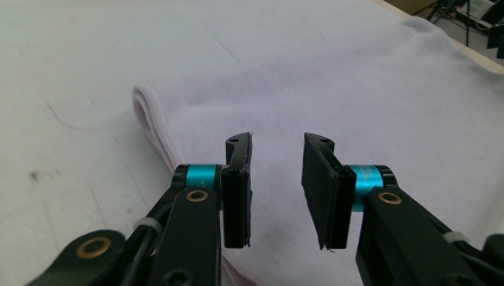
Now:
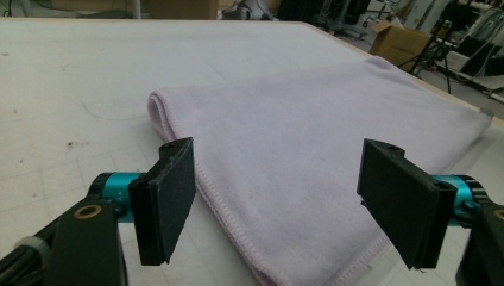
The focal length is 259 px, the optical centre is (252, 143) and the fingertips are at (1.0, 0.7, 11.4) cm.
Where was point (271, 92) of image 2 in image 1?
[291, 74]
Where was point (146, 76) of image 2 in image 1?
[134, 57]
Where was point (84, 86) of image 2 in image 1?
[52, 77]
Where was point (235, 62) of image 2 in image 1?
[244, 30]
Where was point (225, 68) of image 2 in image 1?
[232, 40]
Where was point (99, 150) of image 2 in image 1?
[75, 182]
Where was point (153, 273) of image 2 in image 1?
out of view
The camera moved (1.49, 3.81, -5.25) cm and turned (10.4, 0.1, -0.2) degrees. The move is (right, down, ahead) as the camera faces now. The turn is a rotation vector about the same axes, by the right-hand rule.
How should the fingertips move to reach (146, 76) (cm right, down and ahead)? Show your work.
Same point in image 1: (134, 57)
Lens distortion: small
Without the rotation = (134, 57) rotated by (-10.4, -0.1, 0.2) degrees = (139, 106)
Disparity in y = 106 - 76 = 30 px
Pixels from centre = 106 - 143 = -37 px
Depth = (focal length · move down - pixels from centre · move ahead) / disparity = (259 · 3.81 - (-37) · (-5.25)) / 30 = (986.79 - 194.25) / 30 = 792.54 / 30 = 26.4 cm
Right of the camera = (x - centre x) · depth / focal length = (146 - 252) · 26.4 / 259 = -10.8 cm
Down from the camera = (y - centre y) · depth / focal length = (76 - 143) · 26.4 / 259 = -6.8 cm
From the fingertips = (right, down, depth) - fingertips = (-10.8, -6.8, 26.4) - (1.0, 0.7, 11.4) = (-11.8, -7.5, 15.0) cm
Between the fingers? no
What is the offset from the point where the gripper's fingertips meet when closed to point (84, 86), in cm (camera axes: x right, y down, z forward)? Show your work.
Same point in image 1: (52, 77)
Lens distortion: small
Without the rotation = (52, 77) rotated by (-10.4, -0.1, 0.2) degrees = (57, 125)
Disparity in y = 125 - 86 = 39 px
Pixels from centre = 125 - 143 = -18 px
Depth = (focal length · move down - pixels from centre · move ahead) / disparity = (259 · 3.81 - (-18) · (-5.25)) / 39 = (986.79 - 94.5) / 39 = 892.29 / 39 = 22.9 cm
Right of the camera = (x - centre x) · depth / focal length = (84 - 252) · 22.9 / 259 = -14.9 cm
Down from the camera = (y - centre y) · depth / focal length = (86 - 143) · 22.9 / 259 = -5.0 cm
From the fingertips = (right, down, depth) - fingertips = (-14.9, -5.0, 22.9) - (1.0, 0.7, 11.4) = (-15.9, -5.7, 11.5) cm
Between the fingers? no
